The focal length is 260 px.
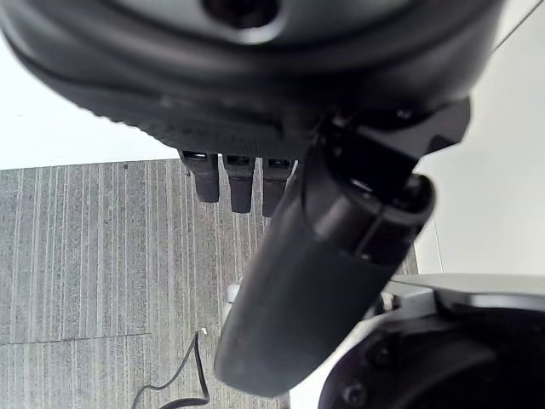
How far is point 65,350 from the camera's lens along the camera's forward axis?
1.956ft

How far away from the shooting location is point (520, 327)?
1.72 inches

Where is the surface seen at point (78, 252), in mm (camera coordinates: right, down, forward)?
(-505, 94, 632)

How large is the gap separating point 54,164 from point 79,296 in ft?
1.129

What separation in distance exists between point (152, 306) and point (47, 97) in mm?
464

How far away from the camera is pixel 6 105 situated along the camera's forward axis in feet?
1.421

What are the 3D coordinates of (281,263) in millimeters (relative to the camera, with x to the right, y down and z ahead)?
(-1, 11, 60)

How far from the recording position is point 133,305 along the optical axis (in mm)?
616

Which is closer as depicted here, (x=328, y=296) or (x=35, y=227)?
(x=328, y=296)

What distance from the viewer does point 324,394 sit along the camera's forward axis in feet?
0.232

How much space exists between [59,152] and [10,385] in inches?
21.94

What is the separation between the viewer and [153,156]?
2.191 feet

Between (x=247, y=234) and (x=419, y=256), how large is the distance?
1.390 ft

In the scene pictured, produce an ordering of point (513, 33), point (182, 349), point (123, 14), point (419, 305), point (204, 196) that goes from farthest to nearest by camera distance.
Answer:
point (182, 349) > point (513, 33) > point (204, 196) > point (419, 305) > point (123, 14)

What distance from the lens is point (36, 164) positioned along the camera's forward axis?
657 mm

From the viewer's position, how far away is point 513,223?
13.89 inches

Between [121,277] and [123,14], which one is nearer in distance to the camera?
[123,14]

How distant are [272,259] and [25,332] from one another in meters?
0.856

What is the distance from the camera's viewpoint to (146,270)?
0.629 m

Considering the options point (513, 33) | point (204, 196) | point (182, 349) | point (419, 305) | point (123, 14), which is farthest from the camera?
point (182, 349)

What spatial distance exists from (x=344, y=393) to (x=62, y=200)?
32.53 inches

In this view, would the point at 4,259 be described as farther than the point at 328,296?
Yes

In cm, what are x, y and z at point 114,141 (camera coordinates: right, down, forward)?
(-38.6, -16.4, 58.6)
